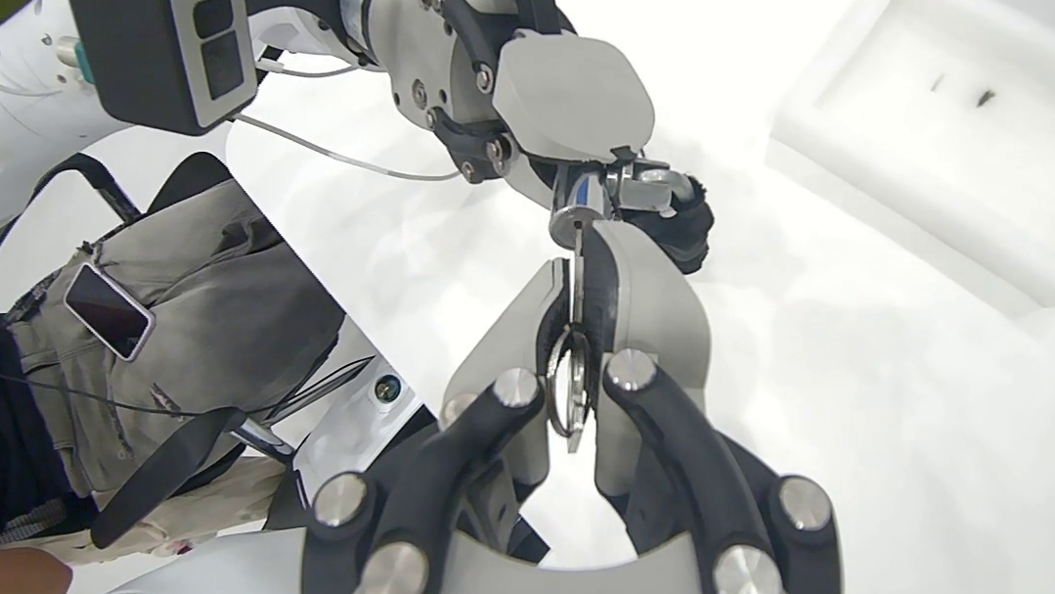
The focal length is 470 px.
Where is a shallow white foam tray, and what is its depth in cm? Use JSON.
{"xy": [1026, 181], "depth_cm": 34.1}
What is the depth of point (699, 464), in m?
0.073
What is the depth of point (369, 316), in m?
0.491
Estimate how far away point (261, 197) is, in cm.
53.9
